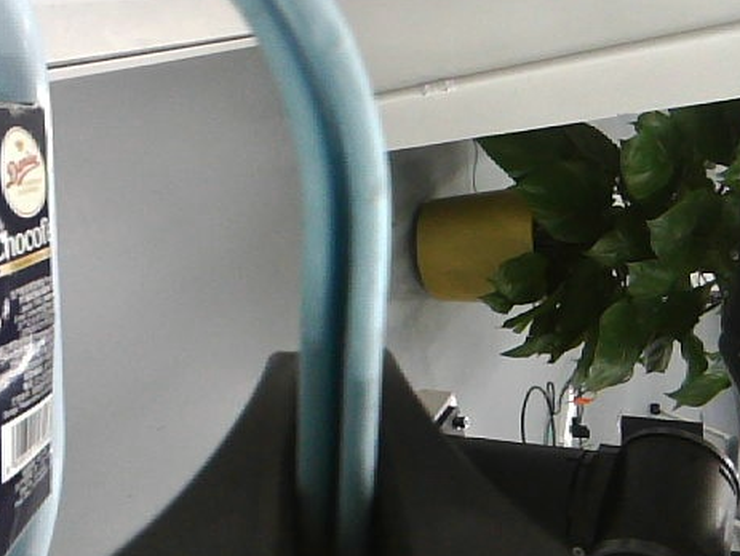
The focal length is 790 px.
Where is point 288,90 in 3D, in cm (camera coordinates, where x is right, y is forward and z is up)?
(-0.9, 8.5, 2.1)

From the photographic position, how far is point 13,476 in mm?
236

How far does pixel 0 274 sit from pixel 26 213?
0.021 meters

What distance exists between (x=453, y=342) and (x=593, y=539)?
144.6cm

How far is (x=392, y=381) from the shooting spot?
0.112 metres

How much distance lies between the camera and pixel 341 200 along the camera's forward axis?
0.088m

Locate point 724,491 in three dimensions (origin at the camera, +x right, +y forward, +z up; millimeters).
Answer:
(195, 461, -117)

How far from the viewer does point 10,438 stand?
23.5cm

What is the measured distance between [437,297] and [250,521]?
158.8cm

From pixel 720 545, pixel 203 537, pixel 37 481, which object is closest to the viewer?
pixel 203 537

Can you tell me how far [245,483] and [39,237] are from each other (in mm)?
186

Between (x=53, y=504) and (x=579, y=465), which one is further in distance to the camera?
(x=579, y=465)

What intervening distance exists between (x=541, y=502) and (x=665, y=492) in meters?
0.058

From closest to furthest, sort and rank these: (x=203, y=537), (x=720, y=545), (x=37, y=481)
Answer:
(x=203, y=537) → (x=37, y=481) → (x=720, y=545)

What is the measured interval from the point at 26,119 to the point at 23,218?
0.099 feet

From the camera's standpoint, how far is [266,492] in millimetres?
84

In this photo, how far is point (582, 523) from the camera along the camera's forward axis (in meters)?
0.387

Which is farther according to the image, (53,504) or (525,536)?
(53,504)

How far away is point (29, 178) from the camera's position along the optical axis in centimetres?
23.6

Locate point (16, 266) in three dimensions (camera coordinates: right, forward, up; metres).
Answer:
(-0.106, 0.233, 0.004)

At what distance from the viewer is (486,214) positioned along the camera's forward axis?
4.915ft

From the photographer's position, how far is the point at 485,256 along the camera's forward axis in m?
1.485

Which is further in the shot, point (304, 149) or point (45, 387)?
point (45, 387)
